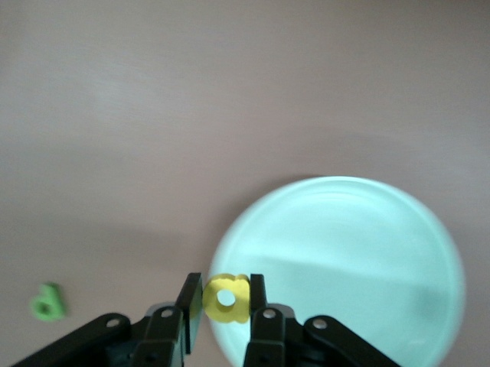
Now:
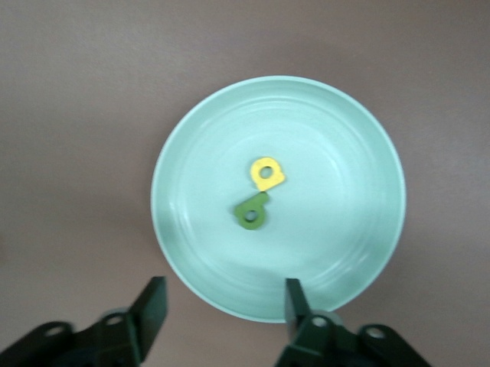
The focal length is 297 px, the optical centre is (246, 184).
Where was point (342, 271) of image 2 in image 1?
[399, 348]
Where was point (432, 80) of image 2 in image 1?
[461, 155]
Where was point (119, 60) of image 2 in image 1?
[160, 169]
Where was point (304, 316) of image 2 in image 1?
on the gripper
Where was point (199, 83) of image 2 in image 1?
[238, 182]
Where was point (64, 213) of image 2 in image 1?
hidden
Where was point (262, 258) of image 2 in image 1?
hidden
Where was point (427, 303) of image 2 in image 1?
out of view
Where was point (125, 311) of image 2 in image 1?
on the gripper
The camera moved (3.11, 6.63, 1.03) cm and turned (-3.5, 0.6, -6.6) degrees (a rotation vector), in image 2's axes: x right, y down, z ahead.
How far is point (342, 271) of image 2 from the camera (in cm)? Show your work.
Same point in image 1: (399, 348)
Lens distortion: small
Without the rotation = (399, 348) rotated by (3.5, -0.6, 6.6) degrees = (372, 340)
Shift in y = 340 − 271 = 69 px
Pixels from centre = 340 − 184 = 156 px
Depth = (focal length × move down − pixels from centre × move ahead) / shift = (297 × 6.63 − 156 × 1.03) / 69 = (1969.11 − 160.68) / 69 = 1808.43 / 69 = 26.2 cm
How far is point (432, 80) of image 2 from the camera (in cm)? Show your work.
Same point in image 1: (461, 155)
Lens distortion: small
Without the rotation = (461, 155) rotated by (3.5, -0.6, 6.6) degrees = (460, 162)
Shift in y = 162 − 80 = 82 px
Pixels from centre = 162 − 184 = -22 px
Depth = (focal length × move down − pixels from centre × move ahead) / shift = (297 × 6.63 − (-22) × 1.03) / 82 = (1969.11 − (-22.66)) / 82 = 1991.77 / 82 = 24.3 cm
